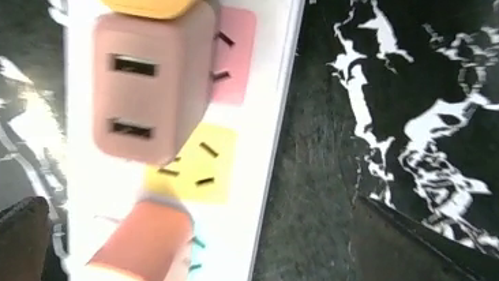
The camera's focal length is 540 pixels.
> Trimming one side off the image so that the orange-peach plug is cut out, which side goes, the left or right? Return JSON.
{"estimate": "left"}
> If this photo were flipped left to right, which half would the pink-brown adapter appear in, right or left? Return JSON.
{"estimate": "right"}
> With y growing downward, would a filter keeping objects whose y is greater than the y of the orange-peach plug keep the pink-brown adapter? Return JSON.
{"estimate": "no"}
